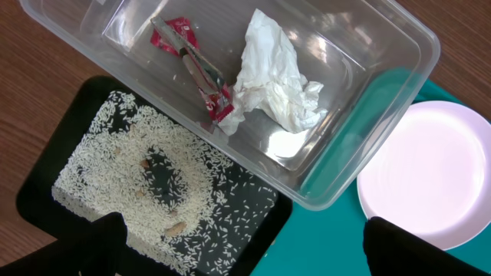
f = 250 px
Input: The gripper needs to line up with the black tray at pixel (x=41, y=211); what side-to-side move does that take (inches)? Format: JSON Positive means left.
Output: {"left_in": 9.7}
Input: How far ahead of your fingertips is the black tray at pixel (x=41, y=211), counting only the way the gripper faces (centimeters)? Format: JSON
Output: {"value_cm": 15.6}
